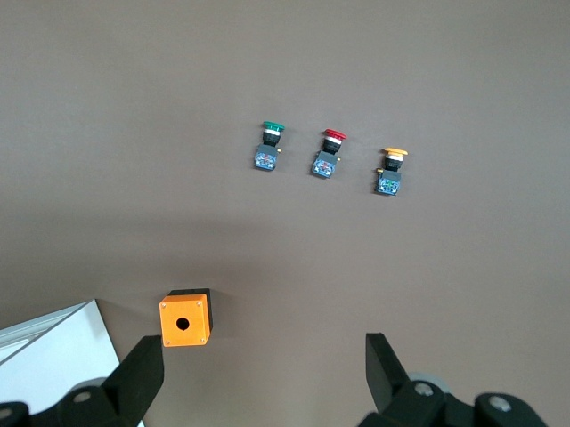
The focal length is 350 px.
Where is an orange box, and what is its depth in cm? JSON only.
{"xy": [187, 325], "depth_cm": 57.3}
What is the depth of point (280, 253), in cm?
61.5
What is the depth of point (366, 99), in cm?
58.3
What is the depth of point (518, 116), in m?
0.588
